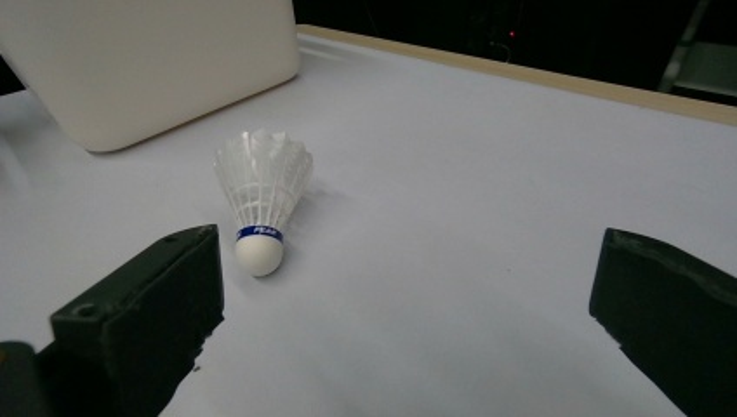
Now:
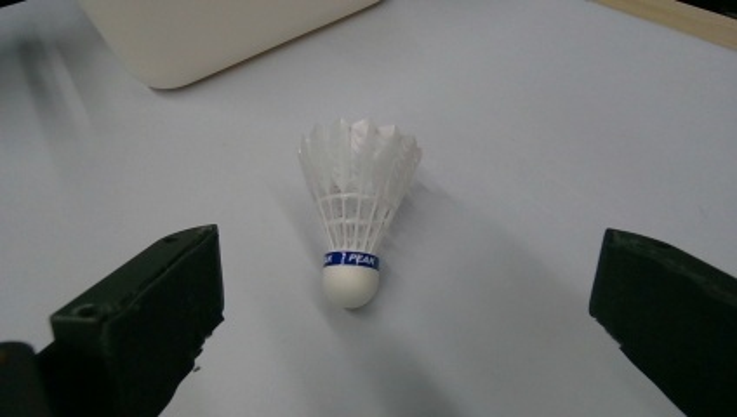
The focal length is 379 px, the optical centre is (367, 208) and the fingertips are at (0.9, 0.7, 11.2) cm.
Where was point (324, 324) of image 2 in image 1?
[239, 293]
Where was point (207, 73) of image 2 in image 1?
[142, 137]
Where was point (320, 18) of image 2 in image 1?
[242, 91]
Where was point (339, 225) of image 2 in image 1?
[246, 208]
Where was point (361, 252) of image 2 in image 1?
[264, 226]
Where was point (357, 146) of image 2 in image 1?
[255, 148]
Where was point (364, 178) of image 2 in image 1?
[263, 171]
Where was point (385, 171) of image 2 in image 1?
[279, 165]
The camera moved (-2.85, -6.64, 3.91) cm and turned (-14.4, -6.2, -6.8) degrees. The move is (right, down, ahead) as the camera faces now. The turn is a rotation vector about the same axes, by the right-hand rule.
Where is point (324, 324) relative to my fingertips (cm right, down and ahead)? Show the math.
In image 1: (239, 293)
Lens distortion: small
With the camera's turn undone = (239, 293) rotated by (14.4, 6.2, 6.8) degrees = (282, 183)
Shift in y = 183 - 324 = -141 px
Pixels from centre = 183 - 208 = -25 px
Depth = (focal length * move down - pixels from centre * move ahead) / shift = (379 * (-6.64) - (-25) * 3.91) / (-141) = (-2516.56 - (-97.75)) / (-141) = -2418.81 / (-141) = 17.2 cm
Right of the camera = (x - centre x) * depth / focal length = (324 - 367) * 17.2 / 379 = -2.0 cm
Down from the camera = (y - centre y) * depth / focal length = (324 - 208) * 17.2 / 379 = 5.3 cm
From the fingertips = (right, down, depth) - fingertips = (-2.0, 5.3, 17.2) - (0.9, 0.7, 11.2) = (-2.9, 4.6, 6.0) cm
Between the fingers? no
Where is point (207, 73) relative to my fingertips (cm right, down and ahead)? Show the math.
In image 1: (142, 137)
Lens distortion: small
With the camera's turn undone = (142, 137) rotated by (14.4, 6.2, 6.8) degrees = (193, 13)
Shift in y = 13 - 73 = -60 px
Pixels from centre = 13 - 208 = -195 px
Depth = (focal length * move down - pixels from centre * move ahead) / shift = (379 * (-6.64) - (-195) * 3.91) / (-60) = (-2516.56 - (-762.45)) / (-60) = -1754.11 / (-60) = 29.2 cm
Right of the camera = (x - centre x) * depth / focal length = (207 - 367) * 29.2 / 379 = -12.3 cm
Down from the camera = (y - centre y) * depth / focal length = (73 - 208) * 29.2 / 379 = -10.4 cm
From the fingertips = (right, down, depth) - fingertips = (-12.3, -10.4, 29.2) - (0.9, 0.7, 11.2) = (-13.2, -11.1, 18.0) cm
Between the fingers? no
